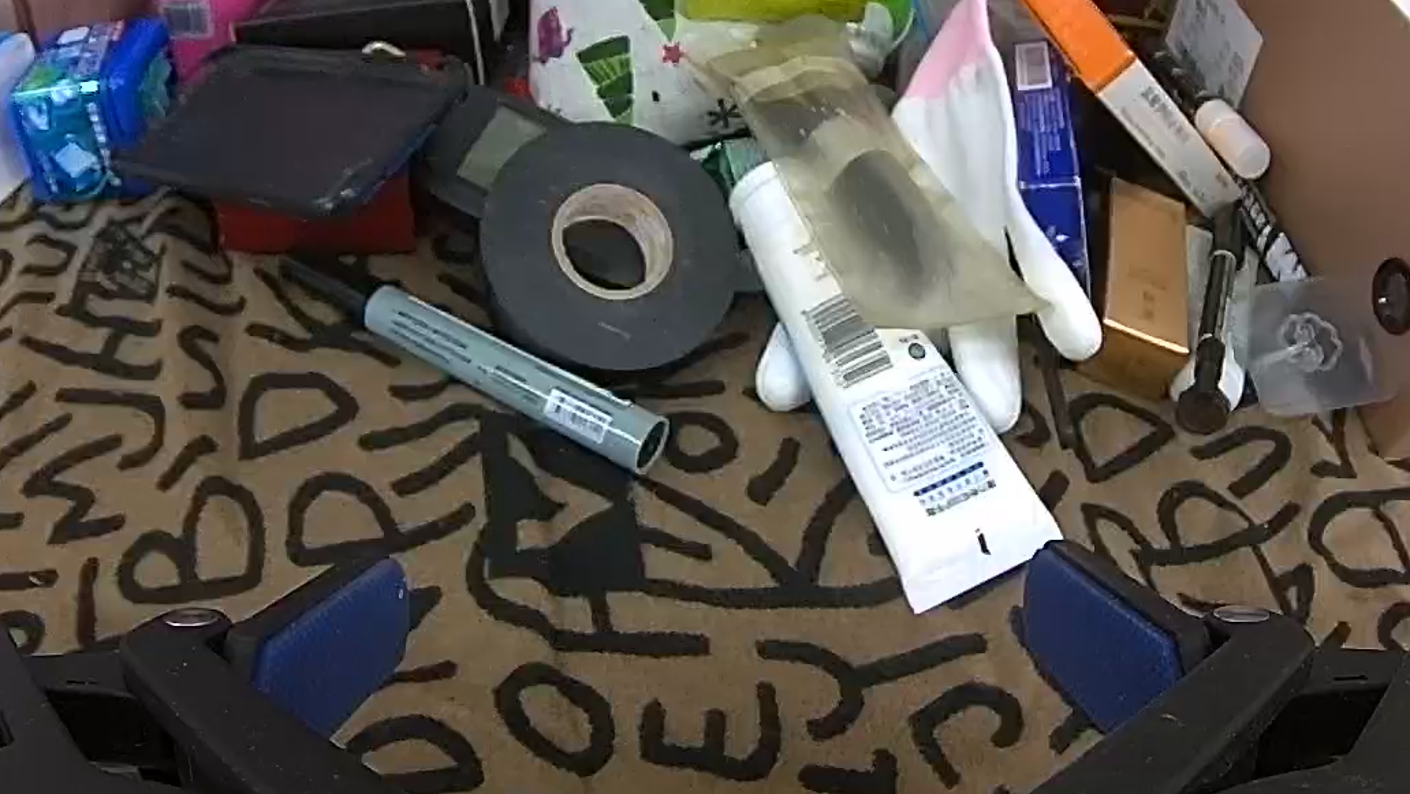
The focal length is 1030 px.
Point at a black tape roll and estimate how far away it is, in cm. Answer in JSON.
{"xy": [608, 243], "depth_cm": 30.7}
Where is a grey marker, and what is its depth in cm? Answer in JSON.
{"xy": [496, 364], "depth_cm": 27.7}
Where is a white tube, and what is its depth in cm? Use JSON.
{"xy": [899, 398], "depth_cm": 26.9}
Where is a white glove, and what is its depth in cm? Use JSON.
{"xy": [981, 152], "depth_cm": 29.4}
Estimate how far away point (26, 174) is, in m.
0.344
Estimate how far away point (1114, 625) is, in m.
0.111
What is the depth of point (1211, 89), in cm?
41.7
